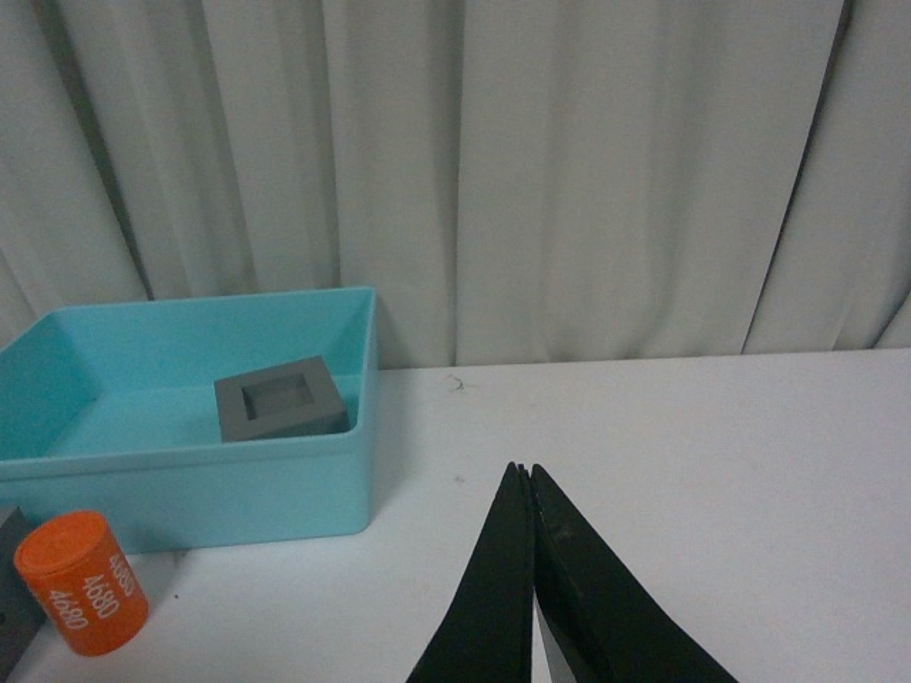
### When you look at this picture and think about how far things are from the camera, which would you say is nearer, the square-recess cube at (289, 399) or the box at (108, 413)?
The square-recess cube.

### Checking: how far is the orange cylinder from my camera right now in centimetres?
About 31.4 centimeters.

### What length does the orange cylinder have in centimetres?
About 9.1 centimeters.

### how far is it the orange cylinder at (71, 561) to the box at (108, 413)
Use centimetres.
About 28.9 centimeters.

